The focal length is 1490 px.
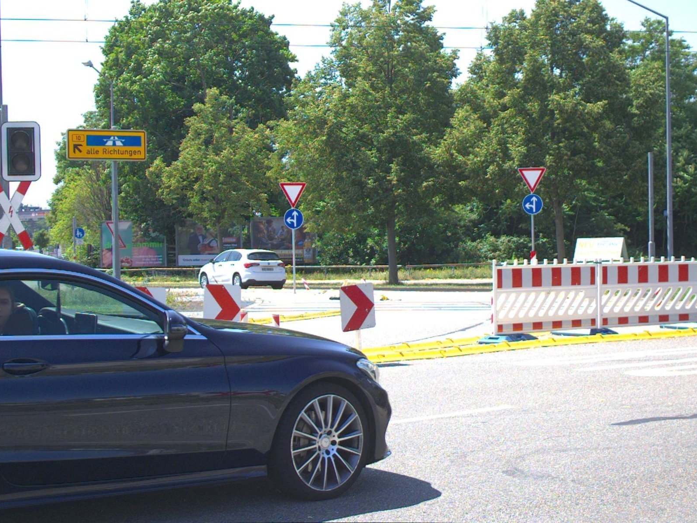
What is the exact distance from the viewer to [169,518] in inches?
293

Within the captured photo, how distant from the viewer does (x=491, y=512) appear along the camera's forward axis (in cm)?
796

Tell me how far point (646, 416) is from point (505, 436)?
65.7 inches

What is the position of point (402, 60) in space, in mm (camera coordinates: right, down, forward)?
(2249, -8259, 61743)

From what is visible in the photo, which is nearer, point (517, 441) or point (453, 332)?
point (517, 441)

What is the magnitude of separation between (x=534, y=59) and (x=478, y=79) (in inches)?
95.8

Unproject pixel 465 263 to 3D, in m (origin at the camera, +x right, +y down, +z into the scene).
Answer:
(5.76, 0.08, 73.17)

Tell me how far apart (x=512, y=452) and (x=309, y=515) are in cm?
245

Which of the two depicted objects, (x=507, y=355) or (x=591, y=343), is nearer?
(x=507, y=355)

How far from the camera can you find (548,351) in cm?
1827

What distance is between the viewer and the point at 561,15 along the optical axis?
5516 cm

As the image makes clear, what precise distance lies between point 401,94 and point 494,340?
42427 millimetres

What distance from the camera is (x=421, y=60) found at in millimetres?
62236

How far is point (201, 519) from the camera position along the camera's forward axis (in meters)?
7.58

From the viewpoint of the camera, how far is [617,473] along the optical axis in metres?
9.17

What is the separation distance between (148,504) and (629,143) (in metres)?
48.7

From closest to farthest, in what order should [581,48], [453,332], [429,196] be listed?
[453,332]
[581,48]
[429,196]

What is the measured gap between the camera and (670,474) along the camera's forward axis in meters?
9.10

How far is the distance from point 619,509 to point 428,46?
54.2 m

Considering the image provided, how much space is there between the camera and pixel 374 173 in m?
59.3

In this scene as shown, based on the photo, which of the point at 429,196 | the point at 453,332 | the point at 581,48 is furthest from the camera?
the point at 429,196

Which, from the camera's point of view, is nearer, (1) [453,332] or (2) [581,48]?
(1) [453,332]

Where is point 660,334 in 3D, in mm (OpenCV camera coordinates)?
(4274, 987, 20474)
